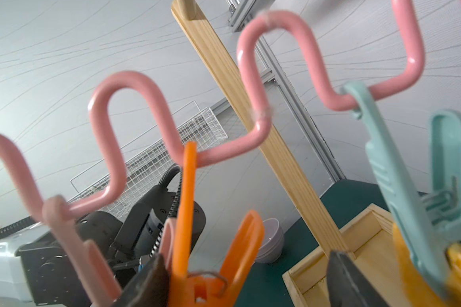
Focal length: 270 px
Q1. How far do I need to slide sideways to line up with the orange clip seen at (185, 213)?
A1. Left: 0.020 m

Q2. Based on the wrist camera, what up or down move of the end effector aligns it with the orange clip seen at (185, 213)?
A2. Up: 0.019 m

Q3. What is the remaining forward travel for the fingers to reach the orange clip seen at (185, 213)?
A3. Approximately 0.005 m

